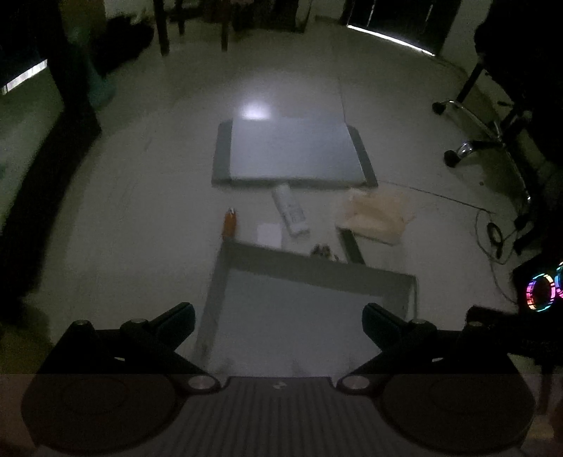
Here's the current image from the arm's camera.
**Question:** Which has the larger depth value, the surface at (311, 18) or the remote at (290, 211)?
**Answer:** the surface at (311, 18)

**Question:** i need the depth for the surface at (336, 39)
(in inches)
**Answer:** 47.7 in

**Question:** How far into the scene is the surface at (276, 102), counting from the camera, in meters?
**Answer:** 0.811 m

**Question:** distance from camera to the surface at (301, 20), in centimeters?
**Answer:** 128.3 cm

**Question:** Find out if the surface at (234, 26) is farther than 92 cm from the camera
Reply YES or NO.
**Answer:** YES

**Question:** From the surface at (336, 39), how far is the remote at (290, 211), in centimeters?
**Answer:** 131.2 cm

